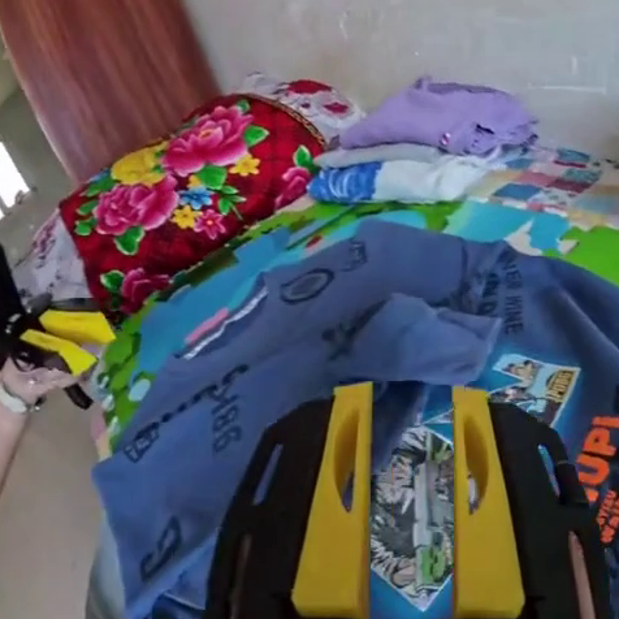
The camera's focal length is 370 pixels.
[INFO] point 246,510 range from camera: 0.07m.
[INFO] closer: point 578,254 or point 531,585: Point 531,585.
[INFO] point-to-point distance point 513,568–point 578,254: 0.50m.
